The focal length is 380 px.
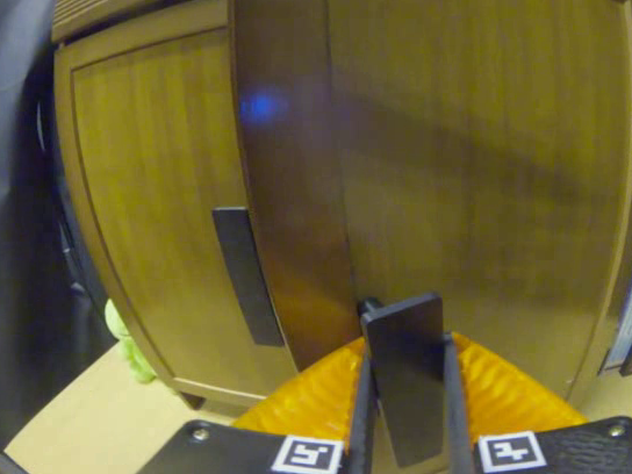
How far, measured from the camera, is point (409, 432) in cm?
14.2

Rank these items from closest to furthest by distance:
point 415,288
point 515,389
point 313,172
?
point 515,389 → point 313,172 → point 415,288

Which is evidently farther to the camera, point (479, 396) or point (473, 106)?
point (473, 106)

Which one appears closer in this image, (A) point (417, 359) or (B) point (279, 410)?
(B) point (279, 410)

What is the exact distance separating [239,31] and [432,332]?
0.422 ft

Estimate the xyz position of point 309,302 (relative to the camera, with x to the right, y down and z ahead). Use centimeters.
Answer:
(-0.3, 2.8, 14.0)

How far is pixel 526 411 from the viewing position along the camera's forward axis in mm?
82

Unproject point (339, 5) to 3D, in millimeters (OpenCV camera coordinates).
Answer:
(3, -84, 100)

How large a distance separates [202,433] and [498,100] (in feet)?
0.522

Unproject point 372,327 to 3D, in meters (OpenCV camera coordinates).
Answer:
(0.017, 0.034, 0.119)

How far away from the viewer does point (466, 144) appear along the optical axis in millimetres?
129

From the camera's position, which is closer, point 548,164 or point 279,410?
point 279,410

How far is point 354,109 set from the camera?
4.66 inches

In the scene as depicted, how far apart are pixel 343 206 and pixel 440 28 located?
0.266ft

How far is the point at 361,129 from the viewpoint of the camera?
4.80 inches

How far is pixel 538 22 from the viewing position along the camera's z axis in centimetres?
10.7

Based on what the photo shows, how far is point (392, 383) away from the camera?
12.7cm

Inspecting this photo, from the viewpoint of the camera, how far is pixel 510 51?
0.113 meters

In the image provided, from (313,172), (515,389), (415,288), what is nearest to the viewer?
(515,389)

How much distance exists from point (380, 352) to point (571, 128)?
13.2 cm

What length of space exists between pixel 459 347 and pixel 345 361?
0.042 metres

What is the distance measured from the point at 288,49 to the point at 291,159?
0.040 meters

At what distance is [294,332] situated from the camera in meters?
0.144
